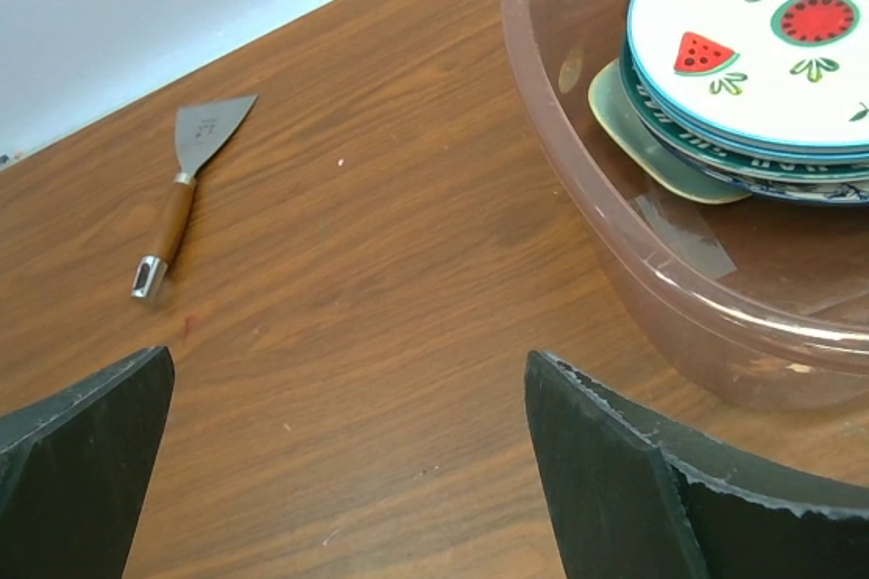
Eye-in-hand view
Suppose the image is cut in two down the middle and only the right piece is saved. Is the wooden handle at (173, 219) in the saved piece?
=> no
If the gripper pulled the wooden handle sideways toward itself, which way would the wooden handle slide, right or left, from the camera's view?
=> right
